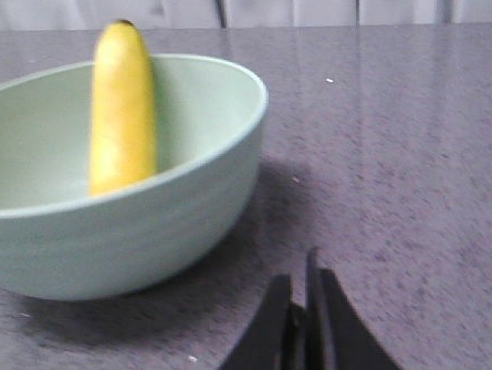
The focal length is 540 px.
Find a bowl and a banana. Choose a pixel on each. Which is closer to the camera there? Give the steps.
Bowl: at (24, 225), depth ≈ 22.7 cm
Banana: at (123, 116), depth ≈ 34.5 cm
Compare the depths: 22.7 < 34.5
Closer: bowl
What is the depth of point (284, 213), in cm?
37.1
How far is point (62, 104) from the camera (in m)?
0.385
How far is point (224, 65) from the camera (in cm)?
36.1
